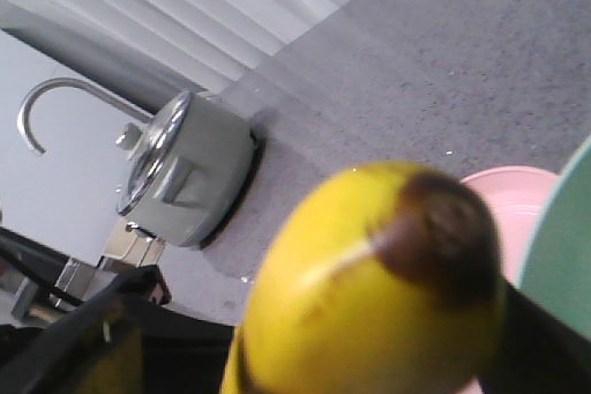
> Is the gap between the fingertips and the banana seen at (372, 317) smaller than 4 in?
yes
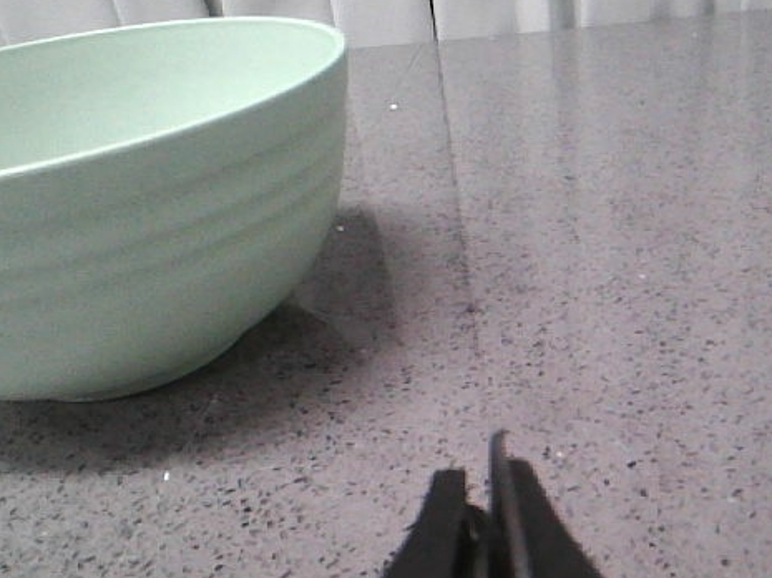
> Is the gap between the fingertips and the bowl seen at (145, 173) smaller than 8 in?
yes
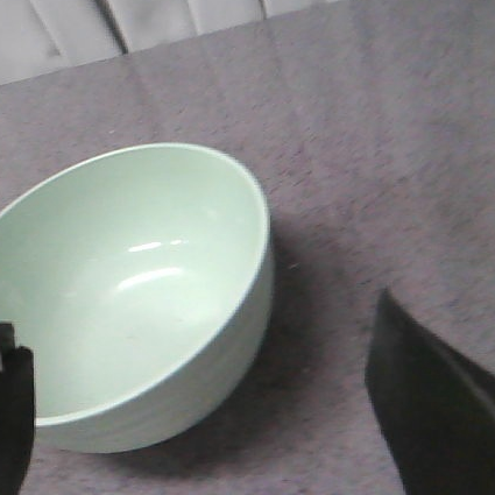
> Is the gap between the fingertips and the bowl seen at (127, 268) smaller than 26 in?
yes
